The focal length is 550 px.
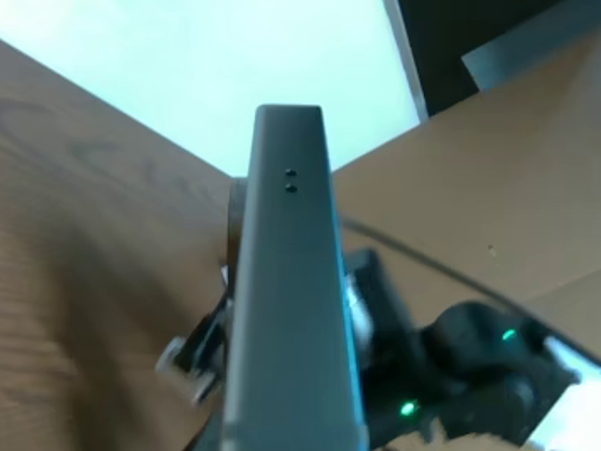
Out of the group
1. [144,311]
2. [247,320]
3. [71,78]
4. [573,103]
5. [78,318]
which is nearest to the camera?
[247,320]

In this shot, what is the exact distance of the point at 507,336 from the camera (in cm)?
32.8

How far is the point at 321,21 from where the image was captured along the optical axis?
28.94 inches

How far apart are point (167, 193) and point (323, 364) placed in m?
0.695

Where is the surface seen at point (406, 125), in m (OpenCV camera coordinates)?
(0.217, -0.204, 1.139)

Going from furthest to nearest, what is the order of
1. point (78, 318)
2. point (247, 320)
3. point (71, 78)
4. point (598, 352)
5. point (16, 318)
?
point (598, 352), point (71, 78), point (78, 318), point (16, 318), point (247, 320)

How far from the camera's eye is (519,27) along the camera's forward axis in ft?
3.543

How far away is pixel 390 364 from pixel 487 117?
848mm

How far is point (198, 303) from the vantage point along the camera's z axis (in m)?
0.664

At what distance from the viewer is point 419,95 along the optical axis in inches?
41.91

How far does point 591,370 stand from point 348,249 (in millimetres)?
758

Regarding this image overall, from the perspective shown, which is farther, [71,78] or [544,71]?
[544,71]

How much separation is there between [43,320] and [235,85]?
0.475 meters

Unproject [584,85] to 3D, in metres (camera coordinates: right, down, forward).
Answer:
(0.519, -0.255, 1.010)

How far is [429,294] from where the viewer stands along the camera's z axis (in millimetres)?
1016

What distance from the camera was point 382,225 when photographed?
1.075 meters

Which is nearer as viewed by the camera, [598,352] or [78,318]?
[78,318]

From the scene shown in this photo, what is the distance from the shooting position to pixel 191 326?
62.2cm

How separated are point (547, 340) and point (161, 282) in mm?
405

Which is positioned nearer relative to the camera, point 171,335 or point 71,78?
point 171,335

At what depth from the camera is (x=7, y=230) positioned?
420 mm

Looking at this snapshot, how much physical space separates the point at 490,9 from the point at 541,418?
881 mm

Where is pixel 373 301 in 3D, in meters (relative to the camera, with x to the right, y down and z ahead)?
(0.042, 0.043, 0.310)
